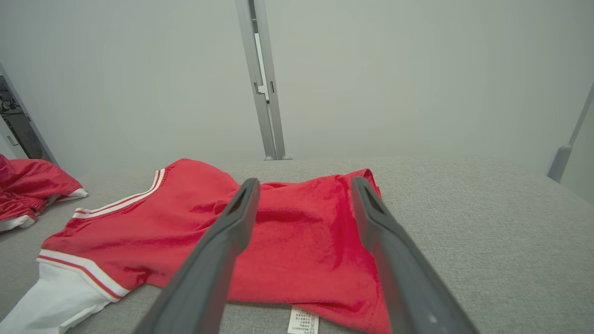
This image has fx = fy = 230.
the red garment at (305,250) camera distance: 10in
